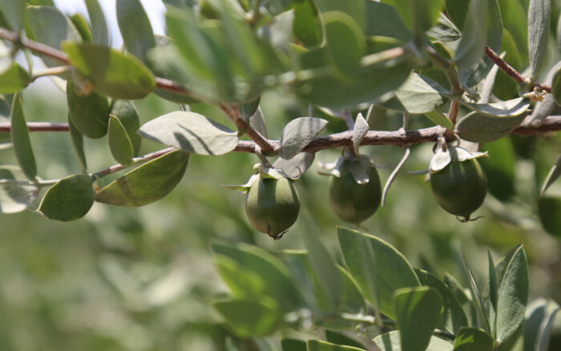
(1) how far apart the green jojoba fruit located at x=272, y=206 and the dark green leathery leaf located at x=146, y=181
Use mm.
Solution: 36 mm.
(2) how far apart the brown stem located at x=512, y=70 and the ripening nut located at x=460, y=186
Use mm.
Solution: 36 mm.
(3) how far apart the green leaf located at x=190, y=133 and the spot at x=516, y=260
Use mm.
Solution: 96 mm.
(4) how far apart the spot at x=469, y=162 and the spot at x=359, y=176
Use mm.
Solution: 33 mm.
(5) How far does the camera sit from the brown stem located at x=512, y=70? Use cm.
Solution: 22.0 cm.
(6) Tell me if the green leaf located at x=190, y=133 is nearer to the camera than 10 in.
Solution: Yes.
